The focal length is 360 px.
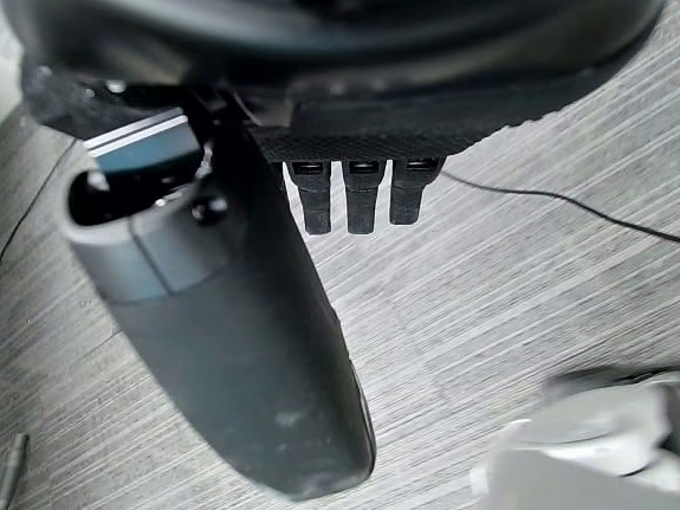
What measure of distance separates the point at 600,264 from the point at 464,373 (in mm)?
263

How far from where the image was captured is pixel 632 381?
19.50 inches

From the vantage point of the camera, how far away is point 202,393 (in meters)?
0.064

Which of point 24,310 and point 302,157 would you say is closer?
point 302,157

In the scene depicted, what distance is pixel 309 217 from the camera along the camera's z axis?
17.5 centimetres

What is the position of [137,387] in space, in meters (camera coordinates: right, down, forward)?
(-0.483, 0.316, 0.853)

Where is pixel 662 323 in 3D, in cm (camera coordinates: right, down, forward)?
(44.5, 9.5, 50.1)

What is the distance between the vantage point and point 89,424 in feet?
2.911

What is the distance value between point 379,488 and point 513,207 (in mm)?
520

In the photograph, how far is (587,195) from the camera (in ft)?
1.888

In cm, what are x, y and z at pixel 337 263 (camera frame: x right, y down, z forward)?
(-0.7, 1.7, 72.1)

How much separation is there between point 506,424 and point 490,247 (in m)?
0.275

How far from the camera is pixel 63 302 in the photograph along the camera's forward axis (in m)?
1.044

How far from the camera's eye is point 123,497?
79.6cm

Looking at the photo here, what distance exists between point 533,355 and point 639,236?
9.18 inches

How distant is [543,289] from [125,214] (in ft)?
2.044

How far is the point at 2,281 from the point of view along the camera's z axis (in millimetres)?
1213

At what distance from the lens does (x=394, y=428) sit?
610mm

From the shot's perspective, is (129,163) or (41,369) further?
(41,369)

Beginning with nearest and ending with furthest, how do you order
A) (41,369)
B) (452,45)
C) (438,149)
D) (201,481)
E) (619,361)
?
(452,45) → (438,149) → (619,361) → (201,481) → (41,369)

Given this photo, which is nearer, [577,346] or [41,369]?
[577,346]

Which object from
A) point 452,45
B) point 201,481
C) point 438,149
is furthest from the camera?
point 201,481
